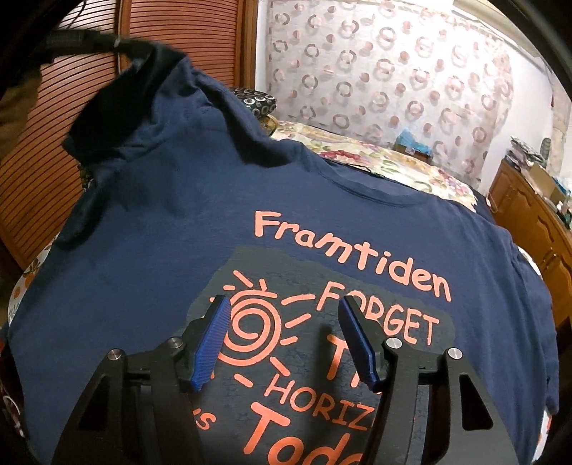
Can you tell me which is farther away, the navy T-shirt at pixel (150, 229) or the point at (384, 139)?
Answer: The point at (384, 139)
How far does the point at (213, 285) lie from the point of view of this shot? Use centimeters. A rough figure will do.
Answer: Roughly 13 cm
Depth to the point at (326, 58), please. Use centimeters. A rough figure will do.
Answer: Roughly 148 cm
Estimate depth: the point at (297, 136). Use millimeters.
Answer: Roughly 1270 mm
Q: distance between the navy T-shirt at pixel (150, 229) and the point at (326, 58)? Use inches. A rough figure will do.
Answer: Roughly 86 in
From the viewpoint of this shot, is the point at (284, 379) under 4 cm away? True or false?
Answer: False
